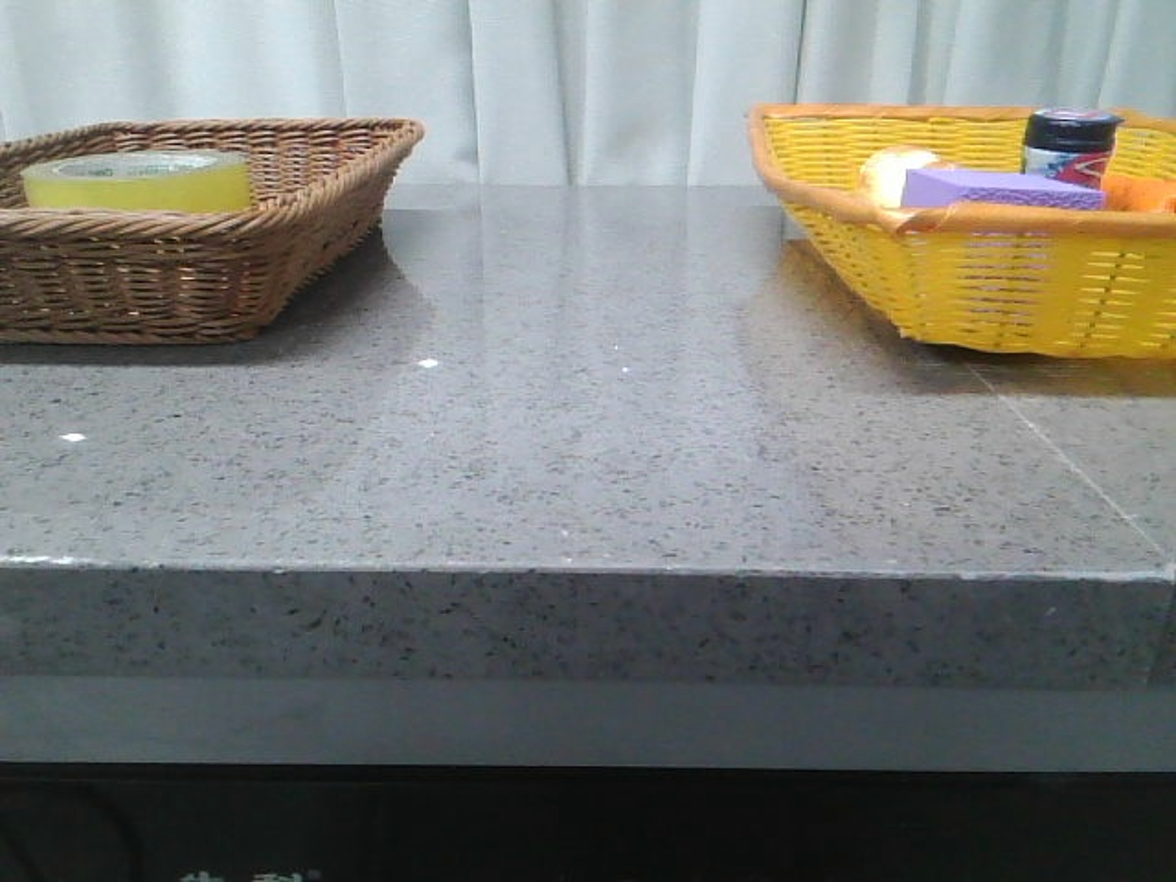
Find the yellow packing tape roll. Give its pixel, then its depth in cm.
(129, 180), 52.5 cm
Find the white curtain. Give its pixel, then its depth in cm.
(498, 92), 79.8 cm
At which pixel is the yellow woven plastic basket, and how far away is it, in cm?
(1040, 282), 34.2 cm
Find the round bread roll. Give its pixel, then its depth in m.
(882, 177), 0.586 m
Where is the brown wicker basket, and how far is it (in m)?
(68, 276), 0.381 m
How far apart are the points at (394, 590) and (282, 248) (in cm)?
19.4
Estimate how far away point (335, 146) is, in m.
0.666
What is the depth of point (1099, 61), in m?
0.823
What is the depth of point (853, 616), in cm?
25.4
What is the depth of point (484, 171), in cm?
83.6
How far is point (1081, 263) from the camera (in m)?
0.335
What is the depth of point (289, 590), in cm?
25.4
